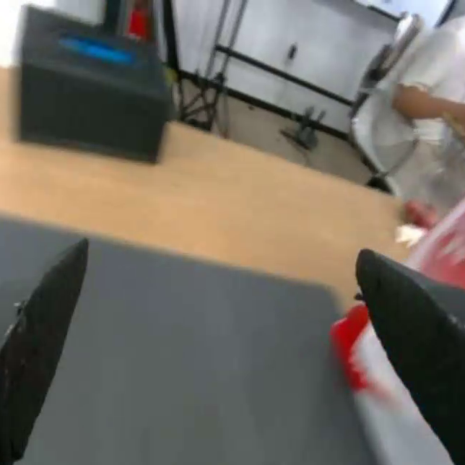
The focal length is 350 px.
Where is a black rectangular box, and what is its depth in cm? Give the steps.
Position in the image: (94, 92)
Edge pixels: (18, 72), (170, 97)
Size in pixels = √((170 − 18)² + (97 − 72)²) = 154 px
Actual size ≈ 19.3 cm
Depth = focal length × actual size ÷ size in pixels = 350 × 19.3 ÷ 154 = 43.9 cm
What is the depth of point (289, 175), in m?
0.692
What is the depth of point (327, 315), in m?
0.483
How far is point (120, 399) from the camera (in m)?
0.317
